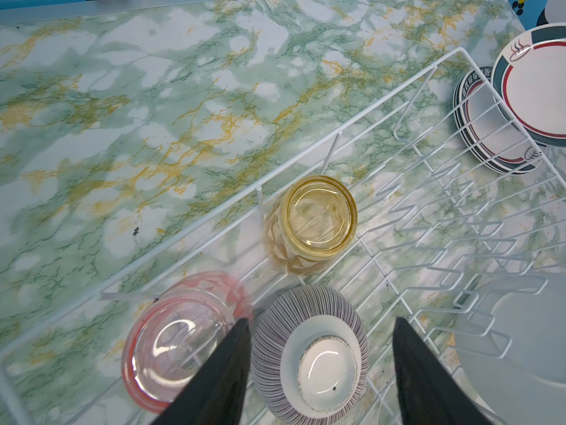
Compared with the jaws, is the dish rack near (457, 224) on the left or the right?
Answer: right
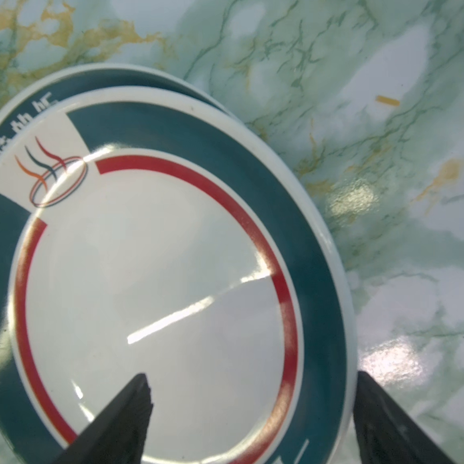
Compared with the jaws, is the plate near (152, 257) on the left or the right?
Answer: left
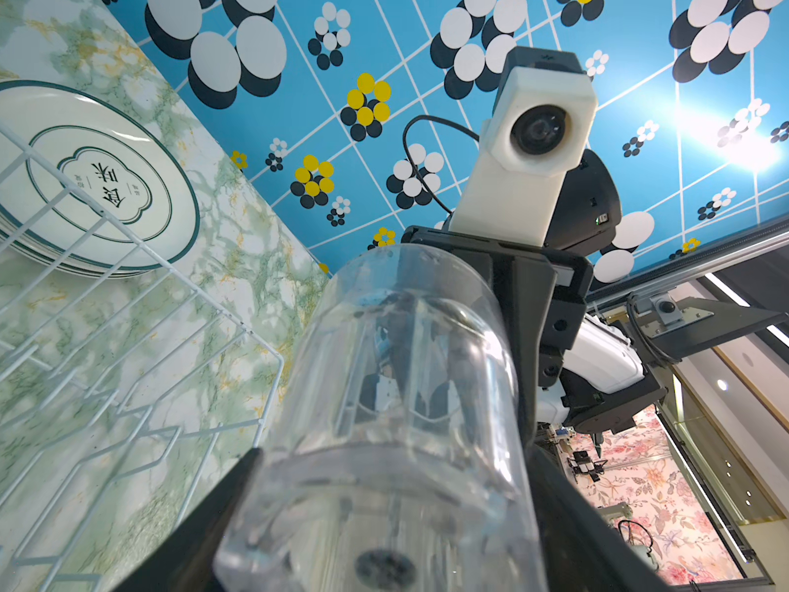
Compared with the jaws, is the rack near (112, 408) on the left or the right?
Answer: left
